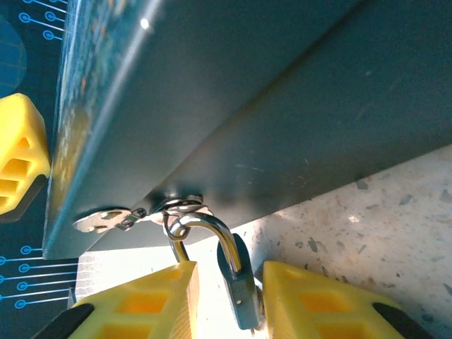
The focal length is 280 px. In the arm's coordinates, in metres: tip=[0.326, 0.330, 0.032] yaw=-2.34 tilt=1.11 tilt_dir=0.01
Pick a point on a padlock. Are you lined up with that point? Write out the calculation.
Padlock: pixel (240, 286)
Where the gripper would land if it went straight down: (232, 274)
Offset right in the picture ≈ 0.001 m
Offset up in the picture ≈ -0.004 m
Picture right, in the arm's axes = (cos(yaw), sin(yaw)) = (cos(-2.34), sin(-2.34)) = (-0.696, -0.718)
Picture up, in the arm's axes = (-sin(yaw), cos(yaw)) = (0.718, -0.696)
Move = offset right × picture right + offset up × picture up = 0.001 × (-0.696, -0.718) + (-0.004) × (0.718, -0.696) = (-0.004, 0.002) m
New position = tip + move = (0.326, 0.330) + (-0.004, 0.002) = (0.322, 0.332) m
Length of the move = √((-0.004)² + 0.002²) = 0.004 m
Lined up (within 0.02 m)? 0.004 < 0.02, so yes
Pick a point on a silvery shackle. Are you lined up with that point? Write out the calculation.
Silvery shackle: pixel (205, 226)
Where the gripper would land if it went straight down: (232, 274)
Offset right in the picture ≈ 0.007 m (measured parallel to the ground, though from here the point appears left of the landing spot)
Offset up in the picture ≈ 0.016 m
Picture right, in the arm's axes = (cos(yaw), sin(yaw)) = (cos(-2.34), sin(-2.34)) = (-0.696, -0.718)
Picture up, in the arm's axes = (-sin(yaw), cos(yaw)) = (0.718, -0.696)
Move = offset right × picture right + offset up × picture up = 0.007 × (-0.696, -0.718) + 0.016 × (0.718, -0.696) = (0.007, -0.016) m
New position = tip + move = (0.326, 0.330) + (0.007, -0.016) = (0.333, 0.314) m
Length of the move = √(0.007² + (-0.016)²) = 0.017 m
Lined up (within 0.02 m)? 0.017 < 0.02, so yes
